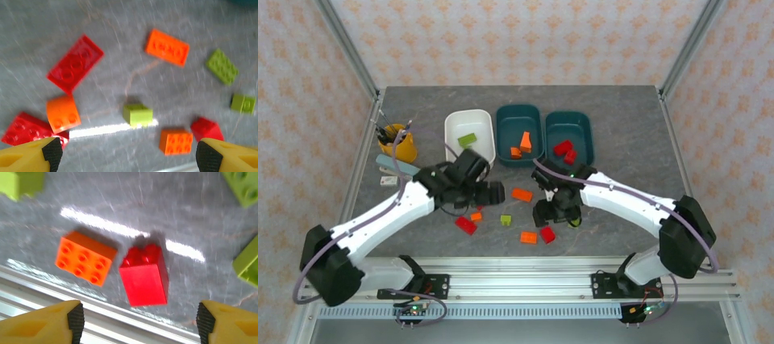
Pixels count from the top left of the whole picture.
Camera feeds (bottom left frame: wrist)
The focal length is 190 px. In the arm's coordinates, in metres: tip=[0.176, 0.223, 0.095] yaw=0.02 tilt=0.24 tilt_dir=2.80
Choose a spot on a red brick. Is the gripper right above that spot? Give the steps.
Red brick: pixel (143, 275)
Spot straight below the gripper: (156, 258)
Error right in the image: about -0.008 m
Error up in the image: about -0.013 m
Image right, in the arm's axes = (cos(yaw), sin(yaw)) = (cos(0.02), sin(0.02)) = (1.000, 0.020)
Image up, in the arm's axes = (-sin(yaw), cos(yaw)) = (-0.020, 1.000)
Move = error right * image right + error up * image up = -0.008 * (1.000, 0.020) + (-0.013) * (-0.020, 1.000) = (-0.008, -0.013) m
New position = tip + move = (0.176, 0.223) + (-0.008, -0.013) = (0.168, 0.210) m
Length of the move = sqrt((-0.008)^2 + (-0.013)^2) = 0.015 m
Lined up (within 0.02 m)? 0.015 < 0.02, so yes
